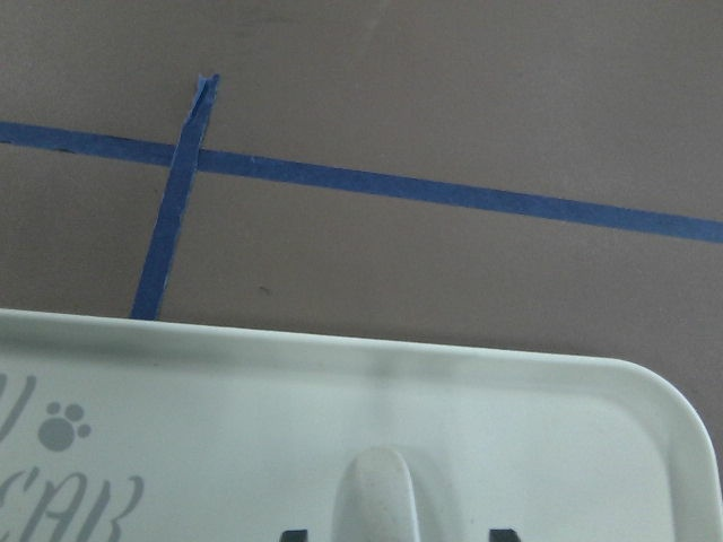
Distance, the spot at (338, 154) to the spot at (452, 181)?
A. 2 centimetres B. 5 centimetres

B. 5 centimetres

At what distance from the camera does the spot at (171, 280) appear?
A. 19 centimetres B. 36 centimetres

A. 19 centimetres

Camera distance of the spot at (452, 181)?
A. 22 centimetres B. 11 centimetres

A. 22 centimetres

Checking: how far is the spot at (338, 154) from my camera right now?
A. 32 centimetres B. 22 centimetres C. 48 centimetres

B. 22 centimetres

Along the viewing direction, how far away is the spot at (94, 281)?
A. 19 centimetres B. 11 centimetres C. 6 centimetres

A. 19 centimetres

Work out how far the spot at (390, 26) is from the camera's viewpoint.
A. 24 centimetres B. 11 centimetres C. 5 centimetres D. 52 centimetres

A. 24 centimetres

